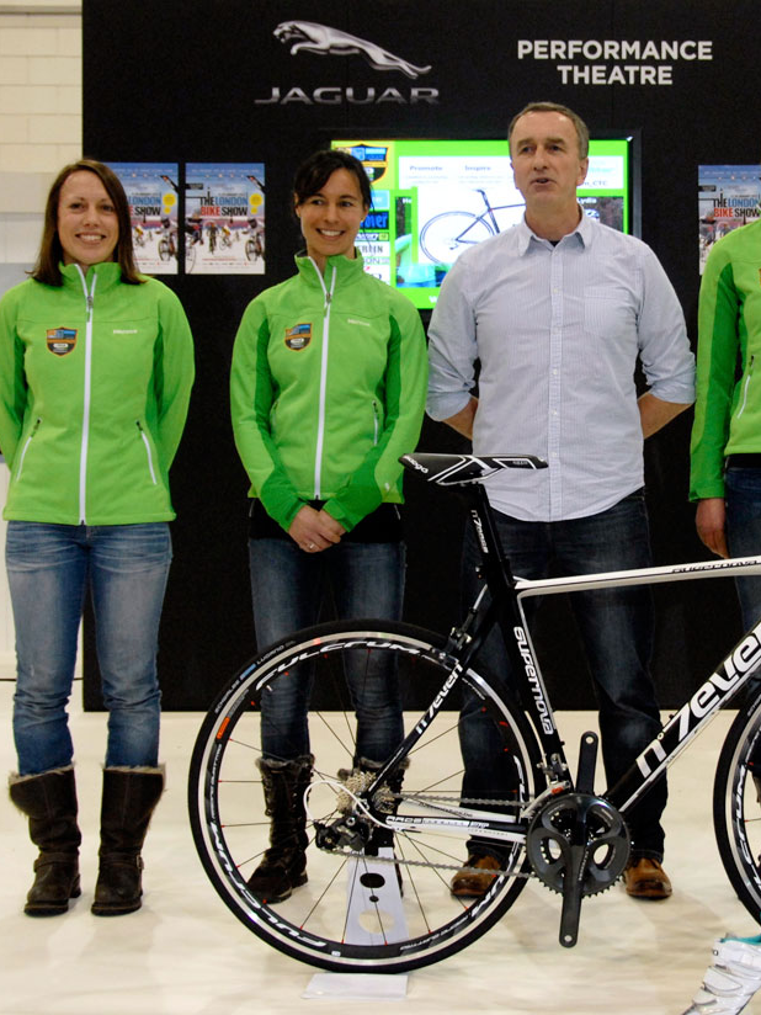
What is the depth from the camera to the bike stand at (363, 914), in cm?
239.6
